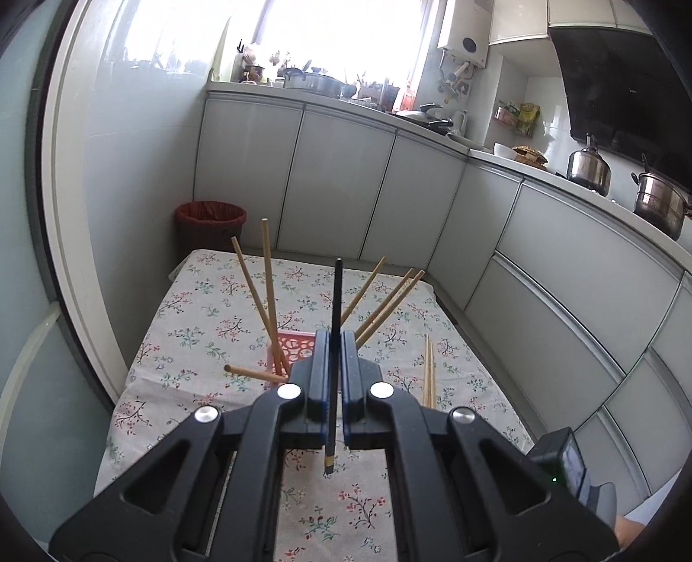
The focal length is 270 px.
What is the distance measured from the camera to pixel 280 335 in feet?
0.94

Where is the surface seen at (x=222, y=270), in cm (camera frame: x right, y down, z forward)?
(-23.0, -0.4, 51.6)

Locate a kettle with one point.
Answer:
[589, 166]

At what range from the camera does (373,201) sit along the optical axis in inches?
45.02

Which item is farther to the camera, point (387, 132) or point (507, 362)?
point (387, 132)

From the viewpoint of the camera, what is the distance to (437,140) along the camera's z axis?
102.8 cm

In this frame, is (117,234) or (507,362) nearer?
(117,234)

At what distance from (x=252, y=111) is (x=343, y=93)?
0.79 metres

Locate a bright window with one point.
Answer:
(302, 34)

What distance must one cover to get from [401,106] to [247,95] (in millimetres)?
1073

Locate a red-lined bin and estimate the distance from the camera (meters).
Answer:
(211, 225), 0.761 meters

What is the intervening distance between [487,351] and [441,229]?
2.161ft

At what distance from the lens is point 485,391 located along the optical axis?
0.39 meters

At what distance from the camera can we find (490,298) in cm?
93.8

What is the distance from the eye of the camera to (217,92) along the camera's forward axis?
77.7 cm

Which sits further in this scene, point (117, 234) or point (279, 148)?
point (279, 148)

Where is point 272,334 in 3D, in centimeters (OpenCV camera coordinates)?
(-6.1, 6.1, 25.1)

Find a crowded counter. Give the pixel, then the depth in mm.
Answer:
[495, 160], 905 mm

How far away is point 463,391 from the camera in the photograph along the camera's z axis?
386mm

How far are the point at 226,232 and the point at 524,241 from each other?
104.3cm

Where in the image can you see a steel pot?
[660, 203]

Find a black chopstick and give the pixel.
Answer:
[333,345]

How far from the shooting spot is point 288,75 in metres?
0.84
